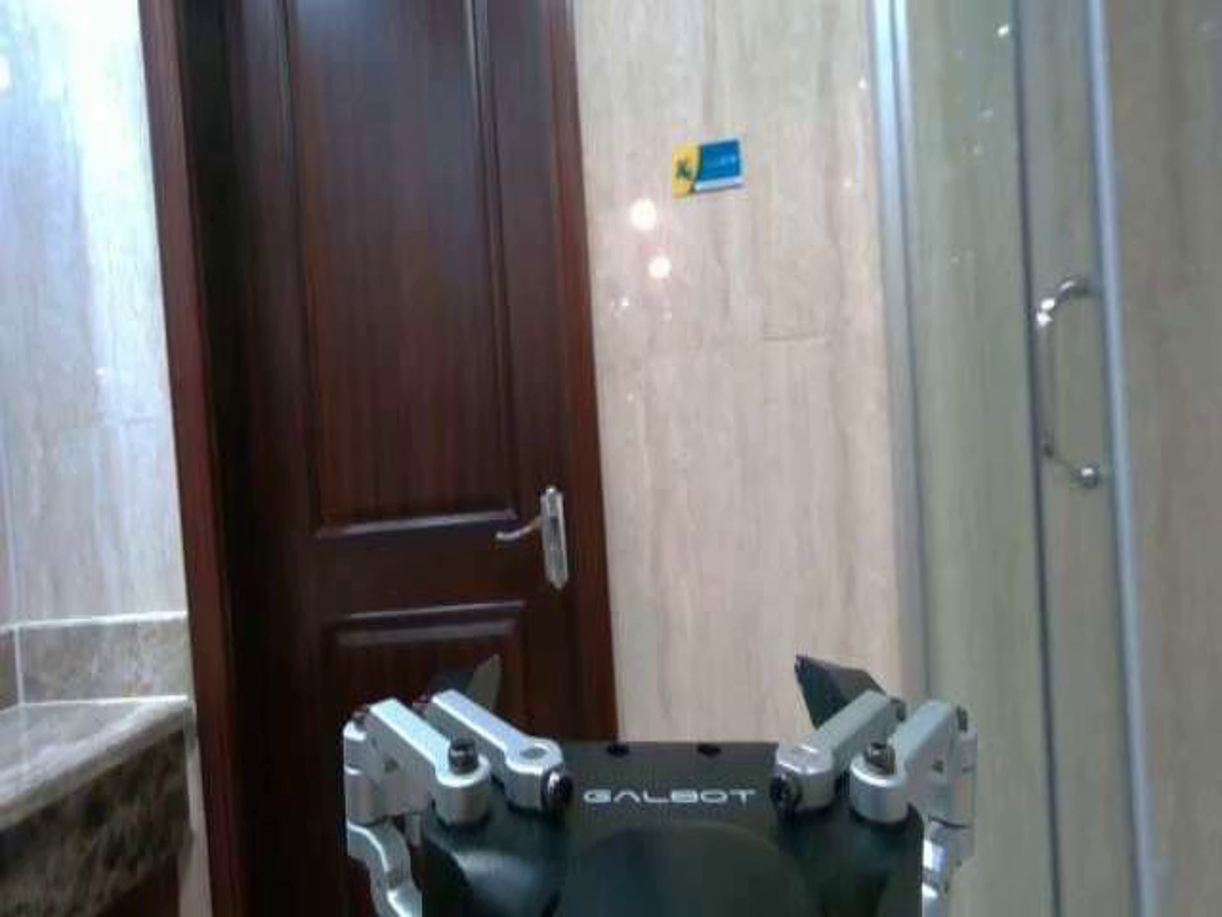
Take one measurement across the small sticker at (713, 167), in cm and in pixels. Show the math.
True size ≈ 12.4 cm
Edge pixels: (673, 171), (741, 165)
Apparent size = √((741 - 673)² + (171 - 165)²) = 68 px
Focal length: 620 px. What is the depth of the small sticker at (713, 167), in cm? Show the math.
Depth = focal length · true size / apparent size = 620 · 12.4 / 68 = 113.1 cm
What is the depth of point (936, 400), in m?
1.079
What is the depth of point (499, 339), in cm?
127.6
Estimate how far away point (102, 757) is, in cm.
103.3
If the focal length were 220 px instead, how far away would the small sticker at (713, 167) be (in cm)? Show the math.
Depth = focal length · true size / apparent size = 220 · 12.4 / 68 = 40.1 cm
